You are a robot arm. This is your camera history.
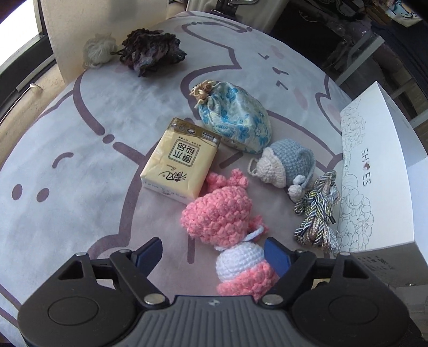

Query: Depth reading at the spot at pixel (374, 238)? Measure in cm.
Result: 15.8 cm
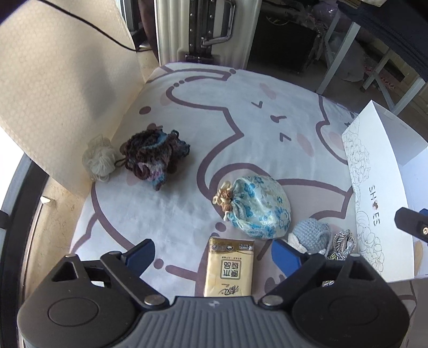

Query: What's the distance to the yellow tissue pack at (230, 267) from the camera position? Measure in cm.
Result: 21.0 cm
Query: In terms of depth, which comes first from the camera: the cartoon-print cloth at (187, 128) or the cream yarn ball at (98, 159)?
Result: the cream yarn ball
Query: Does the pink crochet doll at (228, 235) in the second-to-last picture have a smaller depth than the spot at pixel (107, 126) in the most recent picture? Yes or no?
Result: yes
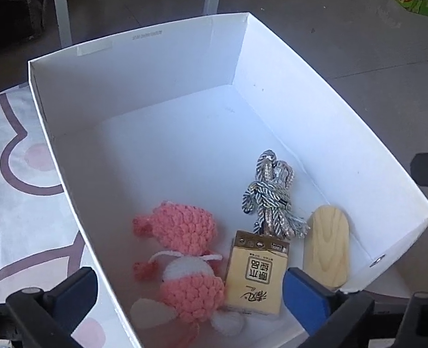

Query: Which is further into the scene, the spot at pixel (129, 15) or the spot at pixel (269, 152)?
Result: the spot at pixel (129, 15)
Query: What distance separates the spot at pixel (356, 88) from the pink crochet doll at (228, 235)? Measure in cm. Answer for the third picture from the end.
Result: 112.5 cm
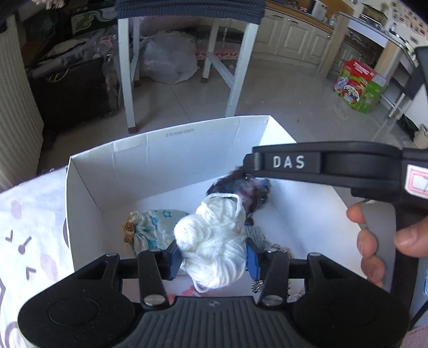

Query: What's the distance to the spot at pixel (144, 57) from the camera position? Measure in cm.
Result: 79.6 cm
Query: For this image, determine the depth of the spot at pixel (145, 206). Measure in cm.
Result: 27.4 cm
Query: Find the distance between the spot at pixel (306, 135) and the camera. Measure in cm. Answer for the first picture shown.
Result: 26.5 cm
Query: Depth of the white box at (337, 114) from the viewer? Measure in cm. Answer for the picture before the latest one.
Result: 31.6 cm
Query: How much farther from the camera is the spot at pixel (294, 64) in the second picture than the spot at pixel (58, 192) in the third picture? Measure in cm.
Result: 31.9 cm
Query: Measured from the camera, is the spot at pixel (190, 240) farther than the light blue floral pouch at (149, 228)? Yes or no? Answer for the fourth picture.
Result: no
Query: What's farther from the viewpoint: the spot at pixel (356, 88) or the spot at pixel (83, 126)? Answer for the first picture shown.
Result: the spot at pixel (356, 88)
